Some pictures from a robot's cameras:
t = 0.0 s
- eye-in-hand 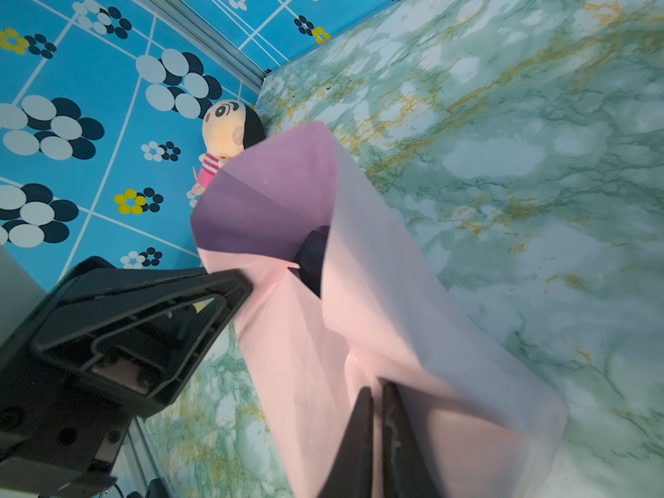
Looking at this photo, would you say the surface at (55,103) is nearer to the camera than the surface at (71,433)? No.
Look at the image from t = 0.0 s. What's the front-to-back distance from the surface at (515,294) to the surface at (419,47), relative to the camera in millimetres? 143 mm.
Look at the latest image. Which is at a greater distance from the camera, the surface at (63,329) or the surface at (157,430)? The surface at (157,430).
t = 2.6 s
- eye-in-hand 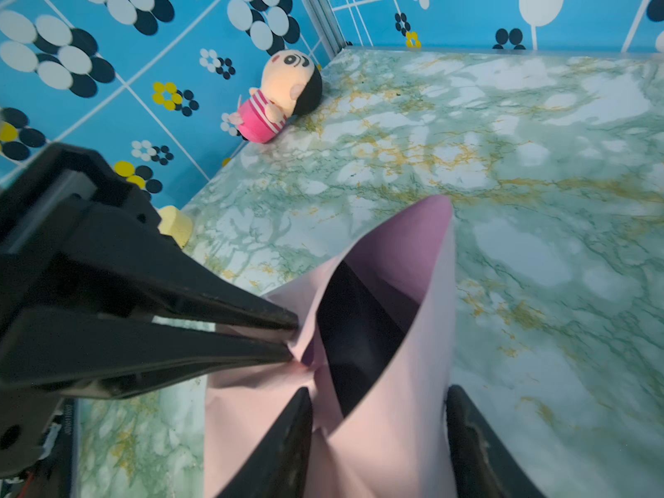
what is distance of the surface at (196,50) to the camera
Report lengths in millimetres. 574 mm.
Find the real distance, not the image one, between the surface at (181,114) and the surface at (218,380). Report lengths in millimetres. 610 mm.
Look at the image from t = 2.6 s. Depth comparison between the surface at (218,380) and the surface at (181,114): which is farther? The surface at (181,114).
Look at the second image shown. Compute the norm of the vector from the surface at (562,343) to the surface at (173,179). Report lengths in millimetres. 702 mm.
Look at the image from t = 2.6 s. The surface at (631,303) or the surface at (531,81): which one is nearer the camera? The surface at (631,303).
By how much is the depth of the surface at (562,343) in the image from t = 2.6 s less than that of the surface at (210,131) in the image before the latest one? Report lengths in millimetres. 346 mm.
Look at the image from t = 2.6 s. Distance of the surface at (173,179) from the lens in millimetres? 638 mm.
